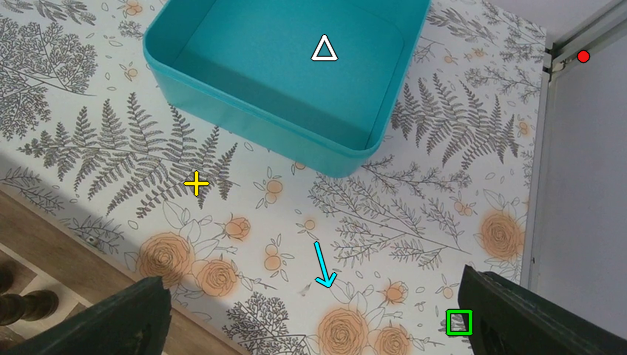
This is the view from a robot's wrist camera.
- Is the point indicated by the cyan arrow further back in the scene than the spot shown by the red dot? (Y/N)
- N
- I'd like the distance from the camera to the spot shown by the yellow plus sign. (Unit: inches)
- ~10.0 inches
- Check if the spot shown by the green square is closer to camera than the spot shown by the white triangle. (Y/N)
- Y
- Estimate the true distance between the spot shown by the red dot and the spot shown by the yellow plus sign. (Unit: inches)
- ~18.2 inches
